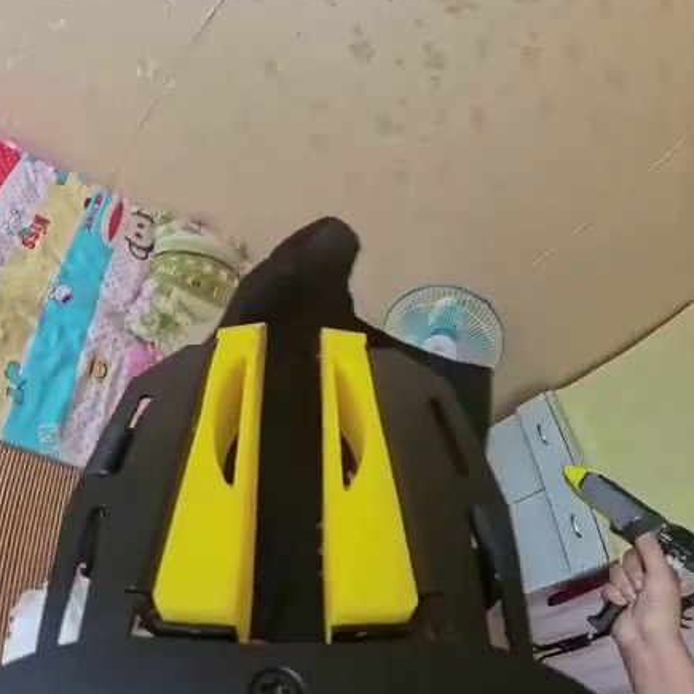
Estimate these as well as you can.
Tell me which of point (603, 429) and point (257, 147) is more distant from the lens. Point (603, 429)
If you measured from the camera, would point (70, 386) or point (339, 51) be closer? Point (70, 386)
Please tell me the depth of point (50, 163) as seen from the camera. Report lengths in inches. 35.6 inches
